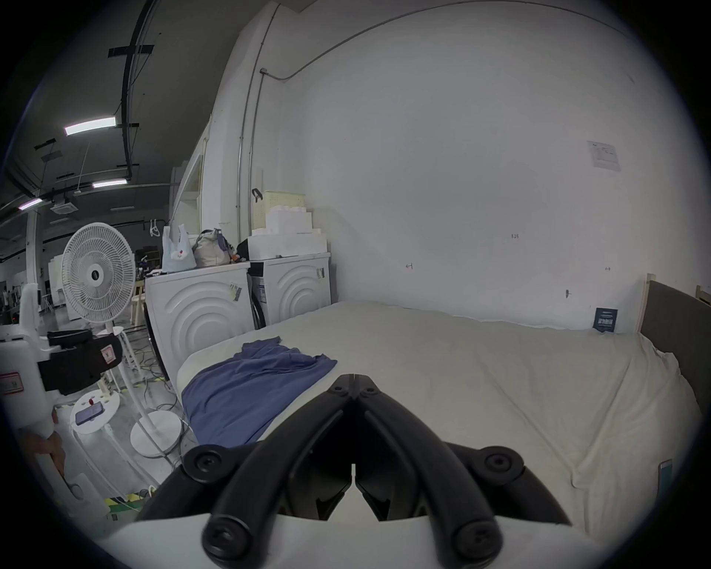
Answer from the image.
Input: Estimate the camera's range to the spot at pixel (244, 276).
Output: 104.1 cm
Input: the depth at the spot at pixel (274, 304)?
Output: 120.3 cm
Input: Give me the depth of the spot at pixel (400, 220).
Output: 131.8 cm
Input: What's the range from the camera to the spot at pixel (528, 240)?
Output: 85.8 cm
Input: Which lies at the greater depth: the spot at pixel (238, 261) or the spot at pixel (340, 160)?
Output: the spot at pixel (340, 160)
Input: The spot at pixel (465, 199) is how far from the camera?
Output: 104.2 cm
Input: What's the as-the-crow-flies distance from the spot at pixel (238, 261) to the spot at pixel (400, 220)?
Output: 104.2 cm
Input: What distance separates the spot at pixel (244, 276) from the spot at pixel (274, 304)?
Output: 25.3 cm
